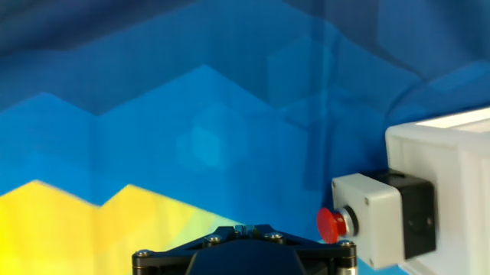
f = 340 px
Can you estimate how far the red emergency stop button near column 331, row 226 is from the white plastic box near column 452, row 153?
About 12.6 centimeters

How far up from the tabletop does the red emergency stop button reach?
About 4.5 centimeters

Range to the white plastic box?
About 30.9 centimeters

